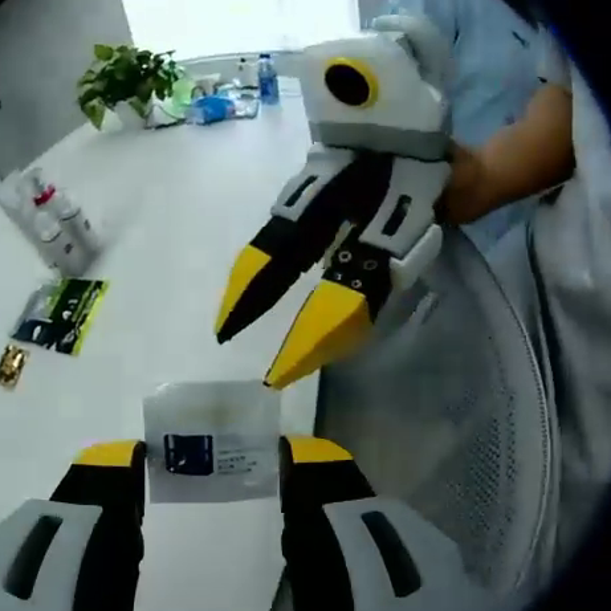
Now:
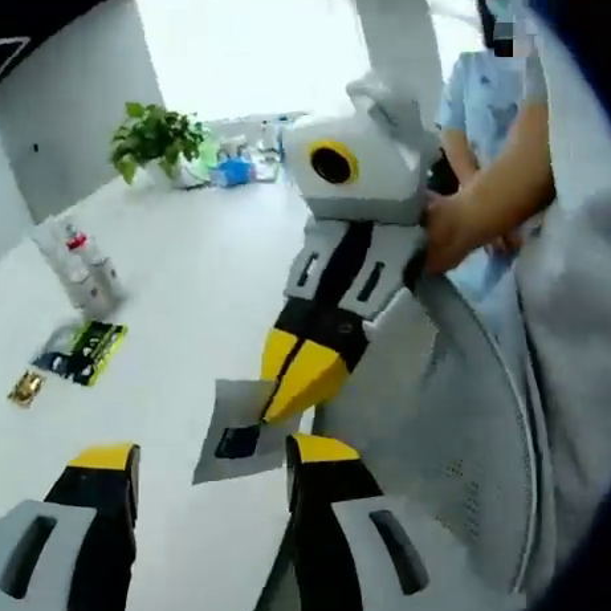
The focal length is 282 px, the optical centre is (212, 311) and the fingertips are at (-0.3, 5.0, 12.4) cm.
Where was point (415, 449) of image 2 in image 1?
[417, 405]
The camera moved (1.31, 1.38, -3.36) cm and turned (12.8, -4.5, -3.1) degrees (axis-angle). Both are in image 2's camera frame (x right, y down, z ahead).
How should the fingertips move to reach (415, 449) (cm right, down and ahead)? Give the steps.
In image 1: (417, 405)
Lens distortion: too large to triangulate
Depth by eye ≈ 19.7 cm
Right of the camera ≈ 19.9 cm
Down from the camera ≈ 13.6 cm
Offset = (right, down, depth) - fingertips = (19.9, 13.6, 19.7) - (-0.3, 5.0, 12.4) = (20.2, 8.6, 7.3) cm
Would the fingertips close on that exact spot? no
